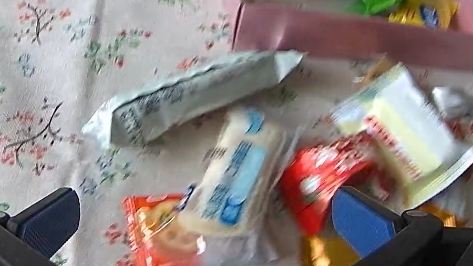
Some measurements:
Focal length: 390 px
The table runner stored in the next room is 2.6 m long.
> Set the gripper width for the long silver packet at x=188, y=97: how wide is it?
Roughly 2.8 cm
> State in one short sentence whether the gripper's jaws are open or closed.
The gripper's jaws are open.
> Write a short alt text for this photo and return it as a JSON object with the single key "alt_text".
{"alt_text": "A gripper over assorted wrapped snacks scattered on a floral cloth beside a pink box"}
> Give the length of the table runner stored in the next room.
2.6 m
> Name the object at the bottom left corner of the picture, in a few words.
a dark gripper finger
